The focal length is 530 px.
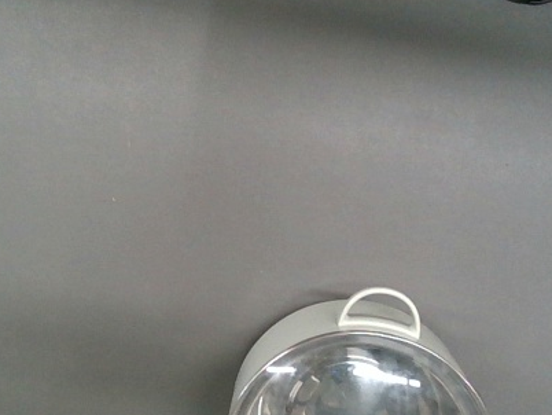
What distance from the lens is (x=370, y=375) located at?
55.1cm

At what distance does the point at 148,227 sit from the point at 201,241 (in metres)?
0.06

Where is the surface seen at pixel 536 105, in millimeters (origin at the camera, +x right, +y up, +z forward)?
(269, 105, 566)

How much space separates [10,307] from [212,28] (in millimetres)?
384

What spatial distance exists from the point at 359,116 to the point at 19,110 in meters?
0.37

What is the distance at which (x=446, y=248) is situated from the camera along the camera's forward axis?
57.3 cm

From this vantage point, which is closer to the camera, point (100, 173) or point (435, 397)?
point (435, 397)

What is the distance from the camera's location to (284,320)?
1.798 ft

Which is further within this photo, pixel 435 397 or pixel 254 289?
pixel 254 289

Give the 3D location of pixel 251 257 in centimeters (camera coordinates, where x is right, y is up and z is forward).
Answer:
(-2.7, -5.5, 58.0)

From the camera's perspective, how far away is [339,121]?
22.54 inches

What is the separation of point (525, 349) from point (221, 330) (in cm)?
33.3

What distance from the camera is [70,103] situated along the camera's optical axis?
1.907 ft

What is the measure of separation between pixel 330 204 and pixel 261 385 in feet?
0.68

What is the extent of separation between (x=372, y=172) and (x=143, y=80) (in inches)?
10.40

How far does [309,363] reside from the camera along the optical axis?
0.54 meters

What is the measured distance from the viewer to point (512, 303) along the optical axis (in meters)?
0.57

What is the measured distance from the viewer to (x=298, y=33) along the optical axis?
571 mm

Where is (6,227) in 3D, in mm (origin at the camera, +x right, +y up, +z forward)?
(-304, -22, 588)

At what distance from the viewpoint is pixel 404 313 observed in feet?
1.68

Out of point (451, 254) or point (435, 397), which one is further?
point (451, 254)
